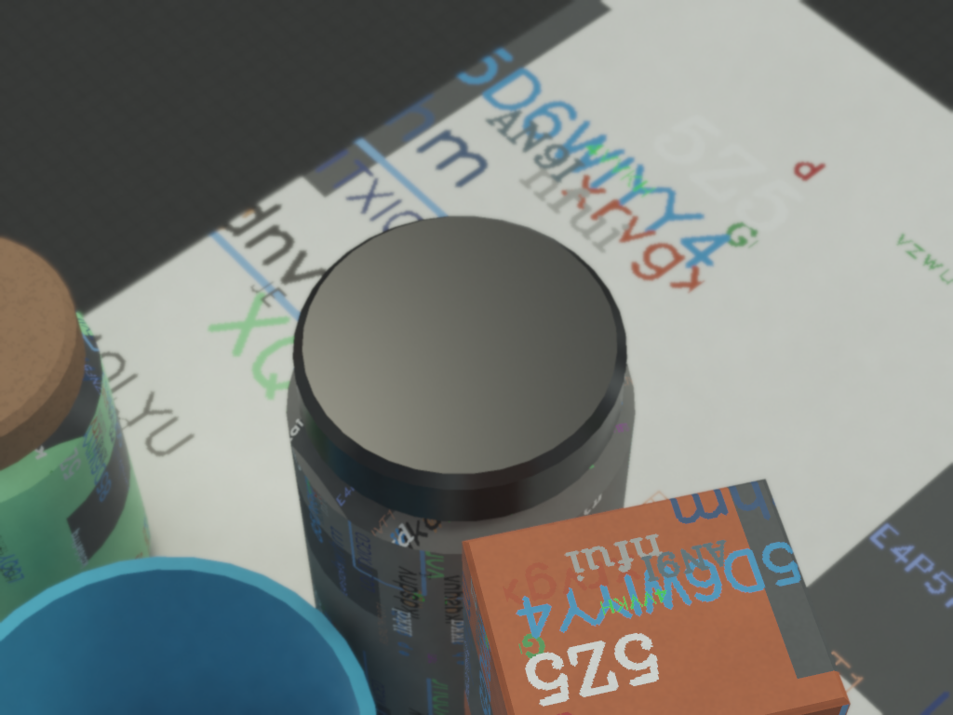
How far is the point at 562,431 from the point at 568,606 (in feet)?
0.253

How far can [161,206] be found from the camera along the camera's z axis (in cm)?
134.9

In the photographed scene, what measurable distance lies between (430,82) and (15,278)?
1030mm

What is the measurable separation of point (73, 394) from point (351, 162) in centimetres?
17.4

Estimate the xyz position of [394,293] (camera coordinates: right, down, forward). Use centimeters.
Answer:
(-1.5, -1.2, 34.7)

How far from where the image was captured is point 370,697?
0.365 m

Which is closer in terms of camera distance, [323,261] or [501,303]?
[501,303]

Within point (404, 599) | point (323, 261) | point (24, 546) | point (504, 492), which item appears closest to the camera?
point (504, 492)

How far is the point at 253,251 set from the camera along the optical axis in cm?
53.7

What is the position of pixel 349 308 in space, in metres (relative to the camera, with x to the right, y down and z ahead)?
(-0.023, -0.009, 0.345)

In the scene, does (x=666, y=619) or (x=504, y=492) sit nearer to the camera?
(x=666, y=619)

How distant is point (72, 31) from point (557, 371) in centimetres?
118.4

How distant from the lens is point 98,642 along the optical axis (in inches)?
15.69

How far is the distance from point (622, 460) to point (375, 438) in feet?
0.162

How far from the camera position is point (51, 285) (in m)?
0.406

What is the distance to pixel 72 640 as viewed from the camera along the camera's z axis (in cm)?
39.2

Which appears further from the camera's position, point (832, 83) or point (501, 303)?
point (832, 83)

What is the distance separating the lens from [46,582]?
1.410ft

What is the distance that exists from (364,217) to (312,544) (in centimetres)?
18.8

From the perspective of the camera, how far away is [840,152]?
0.558 metres

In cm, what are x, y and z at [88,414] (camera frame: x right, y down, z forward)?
(-8.4, 1.2, 41.0)

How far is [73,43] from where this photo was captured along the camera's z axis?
1440mm

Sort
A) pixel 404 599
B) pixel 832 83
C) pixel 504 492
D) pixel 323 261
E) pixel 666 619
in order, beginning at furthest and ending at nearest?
pixel 832 83 → pixel 323 261 → pixel 404 599 → pixel 504 492 → pixel 666 619
